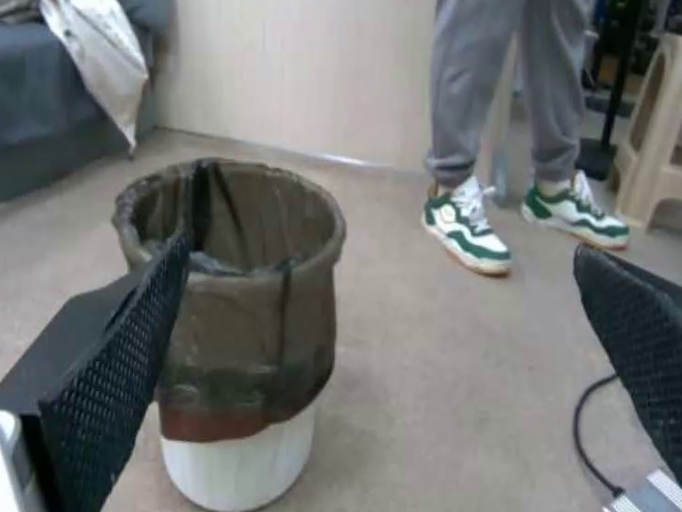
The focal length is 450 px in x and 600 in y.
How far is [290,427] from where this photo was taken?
51.1 cm

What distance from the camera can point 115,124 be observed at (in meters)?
1.332

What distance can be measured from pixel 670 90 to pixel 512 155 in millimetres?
566

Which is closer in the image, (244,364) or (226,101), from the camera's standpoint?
(244,364)

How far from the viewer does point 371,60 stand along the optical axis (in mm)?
1429

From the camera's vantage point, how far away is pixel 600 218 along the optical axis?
1.210 metres

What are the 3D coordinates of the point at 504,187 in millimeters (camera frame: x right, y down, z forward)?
(511, -160, 1400)

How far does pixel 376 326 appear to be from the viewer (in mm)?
849

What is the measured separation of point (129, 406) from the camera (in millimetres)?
89

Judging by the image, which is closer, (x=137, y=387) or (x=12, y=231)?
(x=137, y=387)

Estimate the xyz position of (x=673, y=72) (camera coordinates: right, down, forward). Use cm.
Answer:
(91.6, -37.9, 122.0)

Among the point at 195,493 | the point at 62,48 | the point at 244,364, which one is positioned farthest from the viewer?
the point at 62,48

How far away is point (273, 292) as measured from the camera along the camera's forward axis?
413 millimetres

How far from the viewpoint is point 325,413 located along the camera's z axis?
2.181ft

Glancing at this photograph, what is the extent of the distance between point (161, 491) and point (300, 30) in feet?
3.859

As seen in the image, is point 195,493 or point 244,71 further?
point 244,71

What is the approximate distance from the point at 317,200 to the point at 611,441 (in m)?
0.518

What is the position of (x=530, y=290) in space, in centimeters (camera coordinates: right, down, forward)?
(42.3, 5.9, 99.7)

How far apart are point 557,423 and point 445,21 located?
64.8cm

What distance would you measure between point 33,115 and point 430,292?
96.9cm

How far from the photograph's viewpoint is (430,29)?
1.366 meters

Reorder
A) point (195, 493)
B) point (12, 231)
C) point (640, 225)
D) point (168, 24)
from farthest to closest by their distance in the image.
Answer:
point (168, 24) > point (640, 225) > point (12, 231) > point (195, 493)

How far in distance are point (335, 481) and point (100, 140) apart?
1.107 meters
